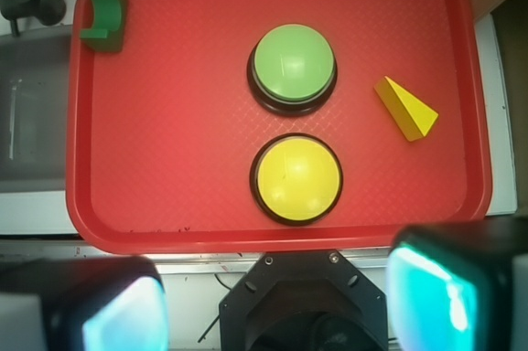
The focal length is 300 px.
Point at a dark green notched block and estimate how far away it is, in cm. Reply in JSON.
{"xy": [104, 16], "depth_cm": 30.1}
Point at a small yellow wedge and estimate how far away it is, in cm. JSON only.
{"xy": [405, 109], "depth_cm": 28.8}
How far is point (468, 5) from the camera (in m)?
0.314
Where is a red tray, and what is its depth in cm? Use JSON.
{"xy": [165, 162], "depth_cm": 30.9}
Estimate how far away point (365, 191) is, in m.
0.310
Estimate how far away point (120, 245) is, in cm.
29.1
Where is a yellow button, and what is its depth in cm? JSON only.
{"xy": [296, 177], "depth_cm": 27.5}
